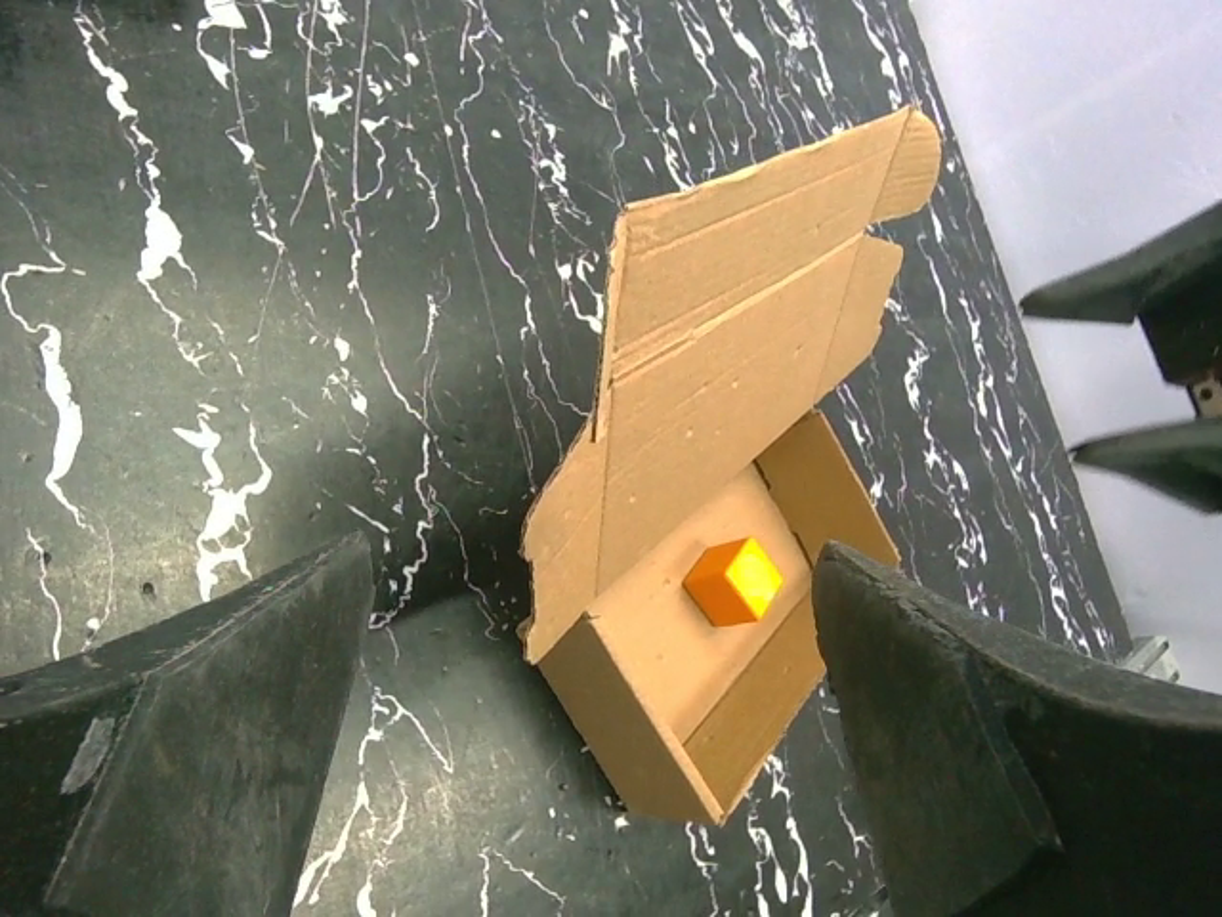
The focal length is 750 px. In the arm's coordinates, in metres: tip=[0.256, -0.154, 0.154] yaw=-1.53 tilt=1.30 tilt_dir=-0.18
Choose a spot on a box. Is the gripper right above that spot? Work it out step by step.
Box: pixel (749, 277)
Spot straight below the gripper: (336, 633)
Gap right in the picture ≈ 0.075 m
Gap up in the picture ≈ 0.106 m
Picture right, in the arm's axes = (cos(yaw), sin(yaw)) = (cos(-1.53), sin(-1.53)) = (0.041, -0.999)
Picture up, in the arm's axes = (-sin(yaw), cos(yaw)) = (0.999, 0.041)
Move = gap right * picture right + gap up * picture up = 0.075 * (0.041, -0.999) + 0.106 * (0.999, 0.041) = (0.109, -0.071) m
New position = tip + move = (0.256, -0.154) + (0.109, -0.071) = (0.365, -0.225) m
Length of the move = sqrt(0.109^2 + (-0.071)^2) = 0.130 m
Lined up (within 0.02 m)? 0.130 >= 0.02, so no
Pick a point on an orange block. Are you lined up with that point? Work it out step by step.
Orange block: pixel (732, 581)
Spot straight below the gripper: (336, 633)
Gap right in the picture ≈ 0.162 m
Gap up in the picture ≈ 0.033 m
Picture right, in the arm's axes = (cos(yaw), sin(yaw)) = (cos(-1.53), sin(-1.53)) = (0.041, -0.999)
Picture up, in the arm's axes = (-sin(yaw), cos(yaw)) = (0.999, 0.041)
Move = gap right * picture right + gap up * picture up = 0.162 * (0.041, -0.999) + 0.033 * (0.999, 0.041) = (0.040, -0.160) m
New position = tip + move = (0.256, -0.154) + (0.040, -0.160) = (0.296, -0.314) m
Length of the move = sqrt(0.040^2 + (-0.160)^2) = 0.165 m
Lined up (within 0.02 m)? 0.165 >= 0.02, so no
